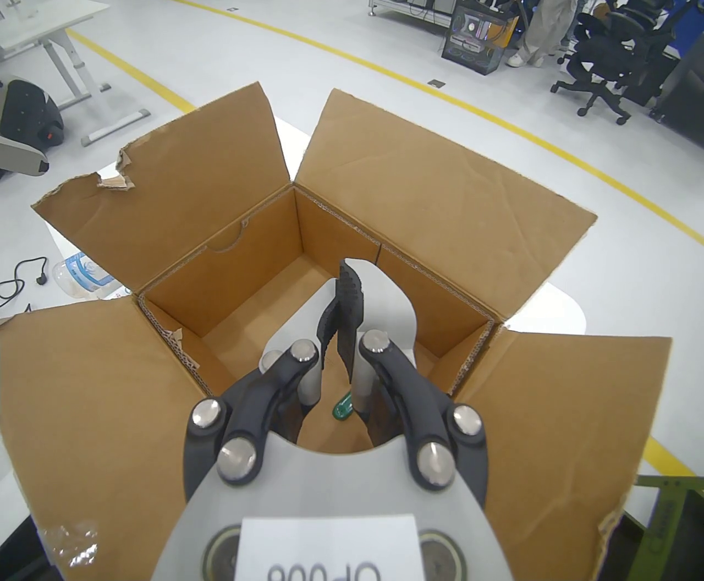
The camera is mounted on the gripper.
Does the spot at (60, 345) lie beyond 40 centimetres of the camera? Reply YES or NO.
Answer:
NO
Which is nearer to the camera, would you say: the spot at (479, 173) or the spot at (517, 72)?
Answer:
The spot at (479, 173), it seems.
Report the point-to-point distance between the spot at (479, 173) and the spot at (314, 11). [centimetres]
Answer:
~382.2 centimetres
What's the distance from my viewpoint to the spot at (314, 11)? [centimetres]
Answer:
Roughly 273.5 centimetres from the viewpoint.
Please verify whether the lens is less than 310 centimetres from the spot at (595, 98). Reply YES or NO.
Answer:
YES
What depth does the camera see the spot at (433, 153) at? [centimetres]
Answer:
26.7 centimetres.
